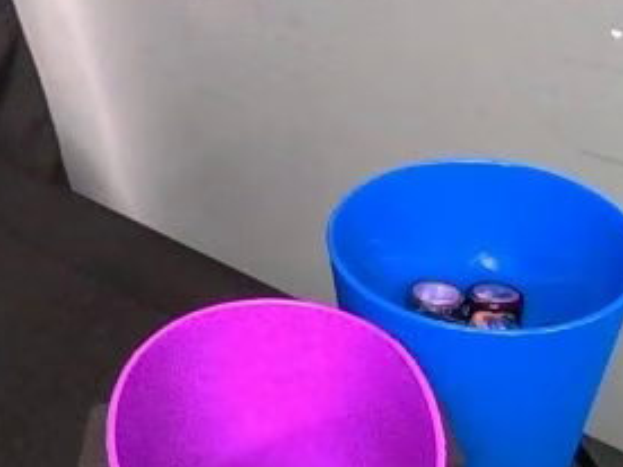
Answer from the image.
pixel (265, 314) depth: 16 centimetres.
pixel (5, 407) camera depth: 39 centimetres.
closer to viewer pixel (578, 233) vs pixel (425, 32): Pixel (578, 233).
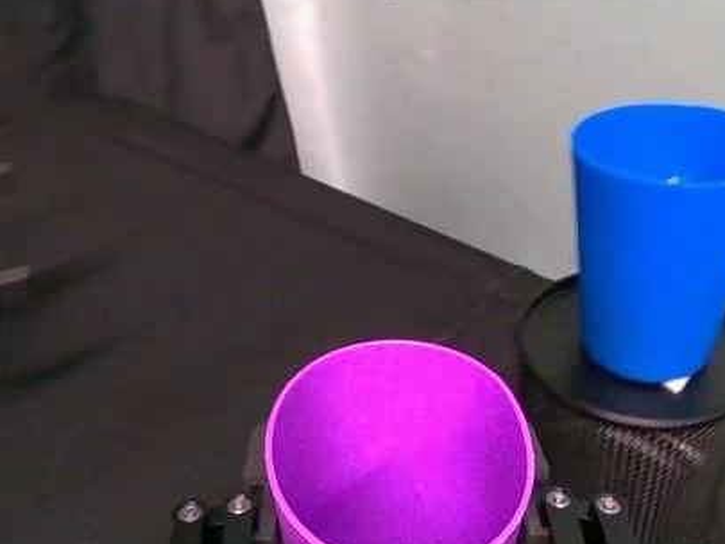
pixel (99, 281) depth: 50 centimetres.
the blue cup near (672, 238) camera depth: 21 centimetres.
closer to viewer pixel (36, 17) vs the purple cup near (401, 460): The purple cup near (401, 460).
